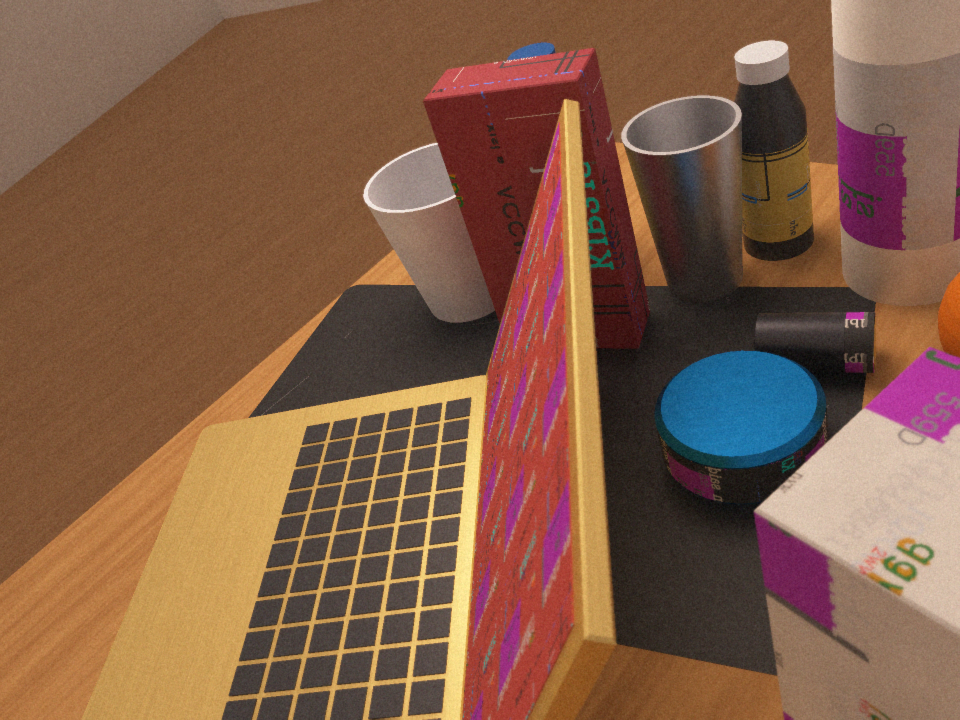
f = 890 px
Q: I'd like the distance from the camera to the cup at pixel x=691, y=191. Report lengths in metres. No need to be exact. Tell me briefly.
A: Close to 0.52 meters.
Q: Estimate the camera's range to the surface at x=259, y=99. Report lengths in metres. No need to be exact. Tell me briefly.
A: About 3.33 meters.
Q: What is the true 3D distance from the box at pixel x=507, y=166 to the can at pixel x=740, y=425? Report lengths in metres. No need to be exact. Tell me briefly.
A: Best guess: 0.19 meters.
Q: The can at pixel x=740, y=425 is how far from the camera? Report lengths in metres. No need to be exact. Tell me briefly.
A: Around 0.44 meters.
